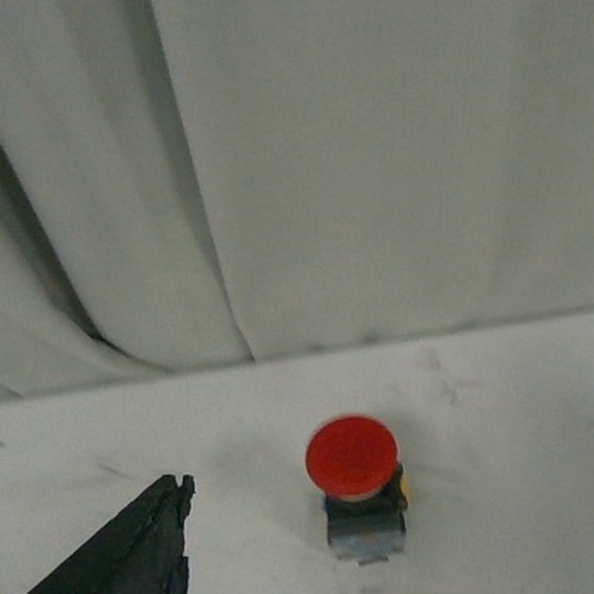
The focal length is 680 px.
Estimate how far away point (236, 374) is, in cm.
40.3
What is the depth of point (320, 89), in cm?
24.6
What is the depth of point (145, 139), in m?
0.257
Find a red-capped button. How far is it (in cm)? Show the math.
Pixel: (352, 454)
Endpoints: (320, 488), (383, 425)
Size in pixels = sqrt((383 - 320)^2 + (488 - 425)^2) = 89 px
Real size ≈ 3.7 cm
Distance = focal length * real size / size in pixels = 680 * 3.7 / 89 = 28.3 cm
